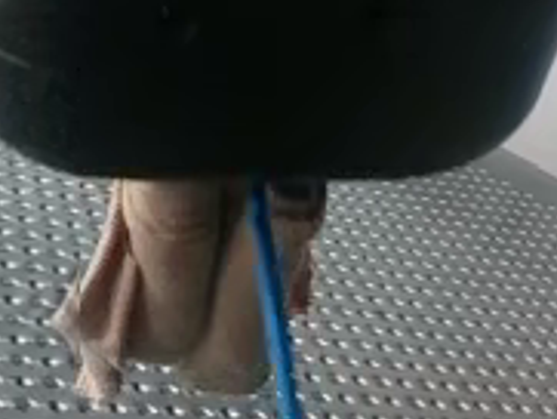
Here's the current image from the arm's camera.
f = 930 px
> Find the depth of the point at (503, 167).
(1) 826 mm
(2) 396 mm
1
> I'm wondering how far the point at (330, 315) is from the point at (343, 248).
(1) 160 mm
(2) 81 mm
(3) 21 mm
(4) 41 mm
2
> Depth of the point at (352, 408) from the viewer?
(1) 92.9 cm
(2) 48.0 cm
2
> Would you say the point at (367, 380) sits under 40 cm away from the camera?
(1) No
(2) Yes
1
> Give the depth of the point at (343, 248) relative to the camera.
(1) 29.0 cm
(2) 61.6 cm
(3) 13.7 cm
2
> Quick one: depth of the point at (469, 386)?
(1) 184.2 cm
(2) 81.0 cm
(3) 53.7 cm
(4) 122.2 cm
3
